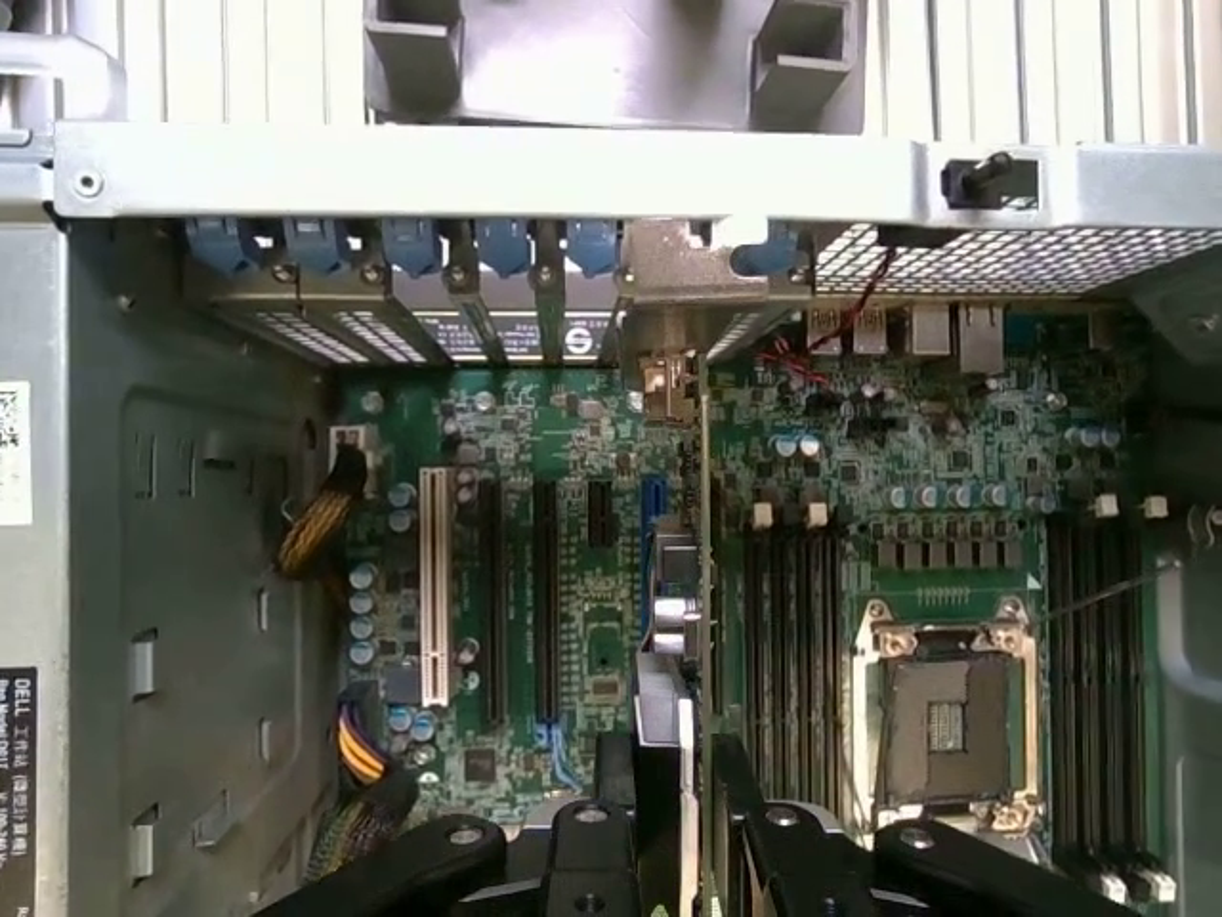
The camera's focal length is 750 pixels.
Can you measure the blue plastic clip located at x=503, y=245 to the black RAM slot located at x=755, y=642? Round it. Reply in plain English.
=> Straight-line distance, the blue plastic clip located at x=503, y=245 to the black RAM slot located at x=755, y=642: 19 cm.
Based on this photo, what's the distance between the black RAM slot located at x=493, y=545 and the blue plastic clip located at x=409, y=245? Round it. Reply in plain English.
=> Going straight from the black RAM slot located at x=493, y=545 to the blue plastic clip located at x=409, y=245 covers 14 cm.
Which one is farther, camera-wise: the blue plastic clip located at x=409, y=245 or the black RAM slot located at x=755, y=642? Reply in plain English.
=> In terms of distance to the camera, between the blue plastic clip located at x=409, y=245 and the black RAM slot located at x=755, y=642 the larger belongs to the black RAM slot.
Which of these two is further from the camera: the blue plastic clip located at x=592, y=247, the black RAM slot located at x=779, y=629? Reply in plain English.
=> Of the blue plastic clip located at x=592, y=247 and the black RAM slot located at x=779, y=629, the more distant from the viewpoint is the black RAM slot.
